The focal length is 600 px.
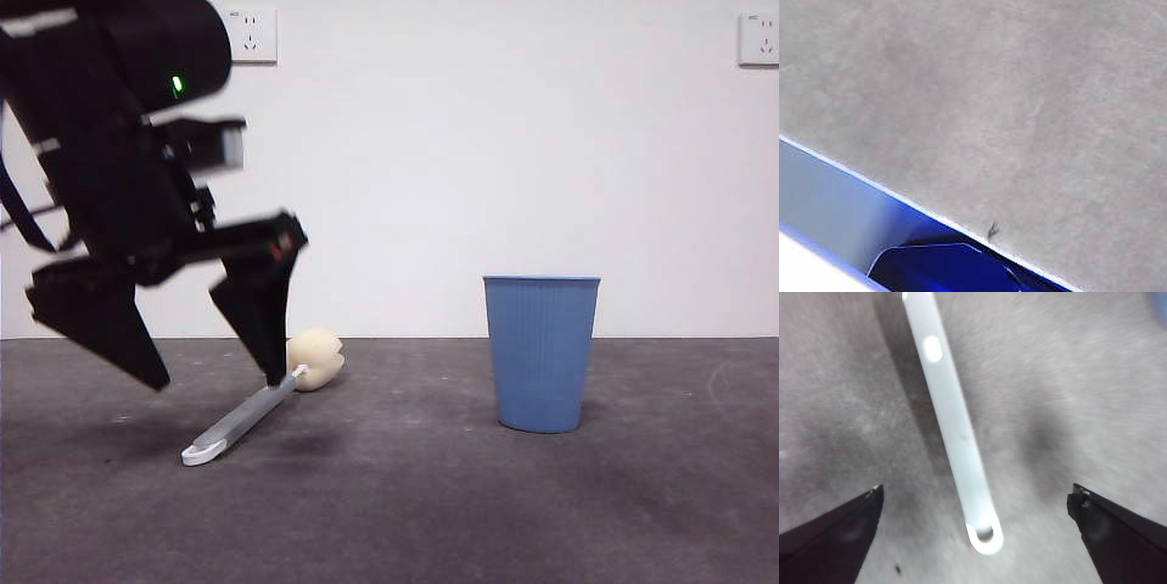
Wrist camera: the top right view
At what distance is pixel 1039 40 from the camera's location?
1.149 feet

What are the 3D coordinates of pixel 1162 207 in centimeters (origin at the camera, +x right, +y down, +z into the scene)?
(9.5, 3.1, 30.7)

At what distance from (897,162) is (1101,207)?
124 mm

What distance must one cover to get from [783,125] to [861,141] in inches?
2.47

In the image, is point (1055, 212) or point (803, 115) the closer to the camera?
point (1055, 212)

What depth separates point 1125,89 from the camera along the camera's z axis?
0.326m

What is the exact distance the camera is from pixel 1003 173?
0.340 meters

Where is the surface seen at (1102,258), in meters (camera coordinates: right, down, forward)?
(0.066, 0.056, 0.312)

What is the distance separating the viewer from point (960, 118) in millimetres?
357

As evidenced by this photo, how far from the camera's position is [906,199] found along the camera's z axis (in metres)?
0.358

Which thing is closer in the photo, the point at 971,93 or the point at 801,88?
the point at 971,93

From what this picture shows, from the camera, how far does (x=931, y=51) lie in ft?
1.228

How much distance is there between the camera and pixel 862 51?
393mm

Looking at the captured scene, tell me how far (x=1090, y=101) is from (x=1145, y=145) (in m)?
0.038

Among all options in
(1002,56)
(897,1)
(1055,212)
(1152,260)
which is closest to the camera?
(1152,260)

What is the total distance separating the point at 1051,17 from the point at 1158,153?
0.332 ft

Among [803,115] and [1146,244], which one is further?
[803,115]

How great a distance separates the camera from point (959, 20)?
1.222 feet

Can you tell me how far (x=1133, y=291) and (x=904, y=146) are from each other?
15.3cm

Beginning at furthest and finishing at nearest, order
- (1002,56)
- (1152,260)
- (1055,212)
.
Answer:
(1002,56)
(1055,212)
(1152,260)

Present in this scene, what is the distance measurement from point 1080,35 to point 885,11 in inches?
5.29

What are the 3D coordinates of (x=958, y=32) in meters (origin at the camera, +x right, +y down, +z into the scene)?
(-0.009, -0.071, 0.371)

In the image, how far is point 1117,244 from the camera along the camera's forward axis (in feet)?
1.019
